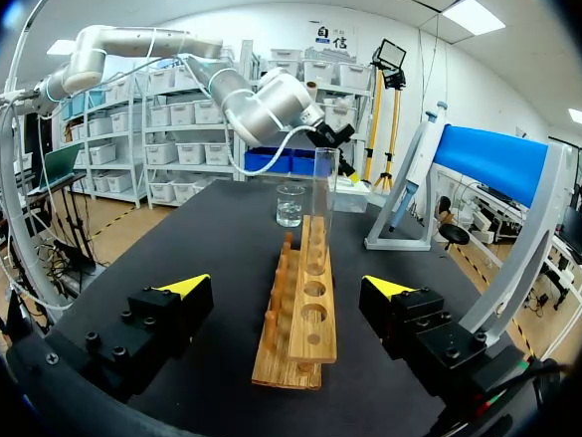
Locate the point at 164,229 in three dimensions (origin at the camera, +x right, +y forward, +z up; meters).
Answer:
(-0.288, 0.418, -0.029)

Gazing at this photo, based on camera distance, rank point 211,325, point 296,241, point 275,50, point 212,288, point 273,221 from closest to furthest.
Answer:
point 211,325 → point 212,288 → point 296,241 → point 273,221 → point 275,50

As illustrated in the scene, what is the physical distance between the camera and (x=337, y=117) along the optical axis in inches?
64.56

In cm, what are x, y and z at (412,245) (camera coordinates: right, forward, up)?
(26.9, 40.8, -6.3)

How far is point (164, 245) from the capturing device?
36.4cm

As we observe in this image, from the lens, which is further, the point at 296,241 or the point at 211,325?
the point at 296,241

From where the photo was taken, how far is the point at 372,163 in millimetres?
2260

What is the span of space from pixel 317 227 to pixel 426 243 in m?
0.36

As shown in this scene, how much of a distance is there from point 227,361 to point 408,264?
356 mm

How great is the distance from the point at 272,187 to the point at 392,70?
1640mm

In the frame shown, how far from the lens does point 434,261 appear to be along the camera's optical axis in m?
0.37

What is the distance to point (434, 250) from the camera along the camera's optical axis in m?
0.41

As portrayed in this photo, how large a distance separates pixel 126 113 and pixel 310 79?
7.046ft

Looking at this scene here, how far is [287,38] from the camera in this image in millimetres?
1728

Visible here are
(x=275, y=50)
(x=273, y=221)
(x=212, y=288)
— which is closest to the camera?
(x=212, y=288)

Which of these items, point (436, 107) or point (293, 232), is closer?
point (293, 232)

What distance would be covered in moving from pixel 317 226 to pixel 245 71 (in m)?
1.89

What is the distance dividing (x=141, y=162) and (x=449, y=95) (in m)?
4.15

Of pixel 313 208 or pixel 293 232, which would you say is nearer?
pixel 313 208

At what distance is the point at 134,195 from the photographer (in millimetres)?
2151

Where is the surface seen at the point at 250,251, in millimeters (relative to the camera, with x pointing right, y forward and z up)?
(-76, 385, -62)

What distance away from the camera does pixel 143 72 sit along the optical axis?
154.5cm

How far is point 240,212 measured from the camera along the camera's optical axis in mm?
532
